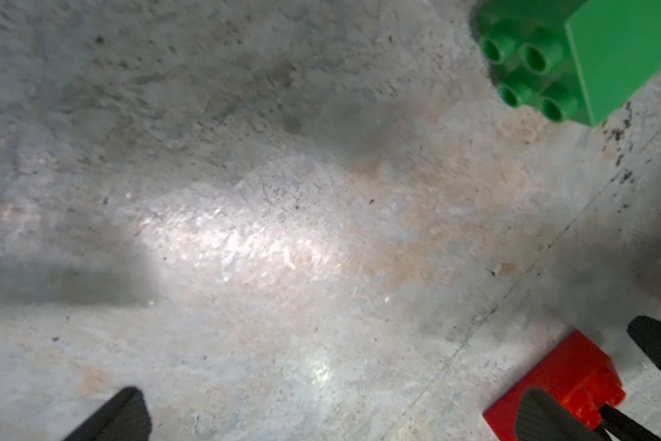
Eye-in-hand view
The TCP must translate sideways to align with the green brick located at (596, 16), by 2.4 inches right.
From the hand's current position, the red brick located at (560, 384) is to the right.
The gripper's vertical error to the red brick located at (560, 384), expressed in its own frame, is 3.2 inches down.
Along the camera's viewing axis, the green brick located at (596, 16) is 3.6 inches out.
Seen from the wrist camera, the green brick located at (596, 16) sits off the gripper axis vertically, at 3.1 inches up.
